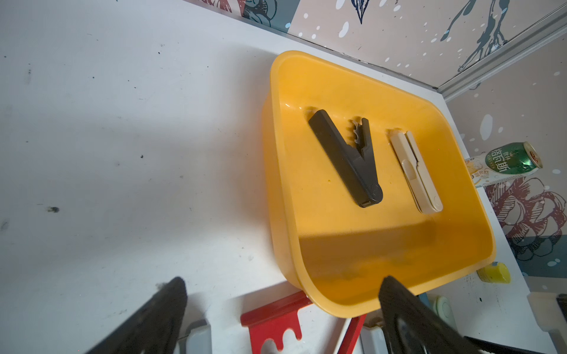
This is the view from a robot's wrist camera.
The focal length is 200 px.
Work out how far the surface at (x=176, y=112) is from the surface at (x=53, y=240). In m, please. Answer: About 0.14 m
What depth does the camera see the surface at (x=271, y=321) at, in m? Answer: About 0.16 m
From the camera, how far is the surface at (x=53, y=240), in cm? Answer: About 14 cm
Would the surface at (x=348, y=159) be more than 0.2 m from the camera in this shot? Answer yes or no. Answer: Yes
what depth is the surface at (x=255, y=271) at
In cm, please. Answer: About 20 cm
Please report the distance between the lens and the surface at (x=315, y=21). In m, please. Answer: About 0.37 m
